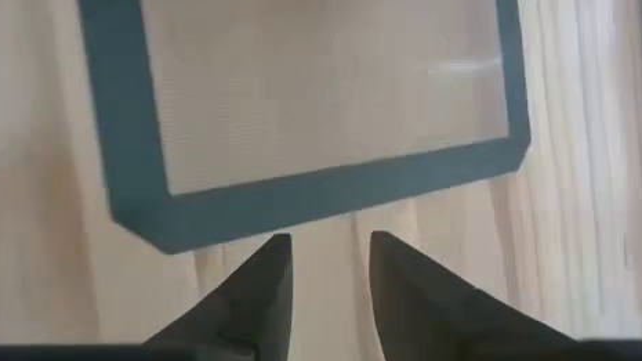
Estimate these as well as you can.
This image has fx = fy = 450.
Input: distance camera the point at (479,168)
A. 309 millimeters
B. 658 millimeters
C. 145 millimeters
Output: A
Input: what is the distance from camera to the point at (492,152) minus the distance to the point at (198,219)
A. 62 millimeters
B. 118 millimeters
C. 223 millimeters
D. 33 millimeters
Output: B
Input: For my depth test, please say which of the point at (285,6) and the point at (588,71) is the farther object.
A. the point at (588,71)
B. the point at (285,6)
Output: A
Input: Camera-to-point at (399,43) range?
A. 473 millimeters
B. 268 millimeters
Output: B
